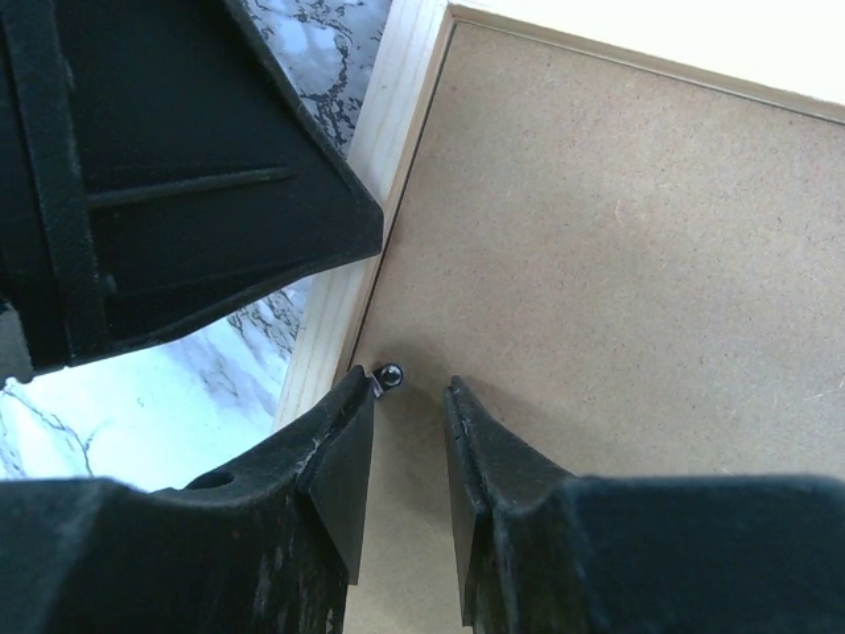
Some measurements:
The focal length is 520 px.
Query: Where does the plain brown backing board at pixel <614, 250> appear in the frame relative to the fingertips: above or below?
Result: above
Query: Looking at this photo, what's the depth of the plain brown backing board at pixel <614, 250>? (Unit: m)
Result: 0.137 m
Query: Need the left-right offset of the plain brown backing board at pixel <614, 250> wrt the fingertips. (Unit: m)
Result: 0.056 m right
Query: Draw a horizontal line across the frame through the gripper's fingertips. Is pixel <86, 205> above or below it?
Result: above
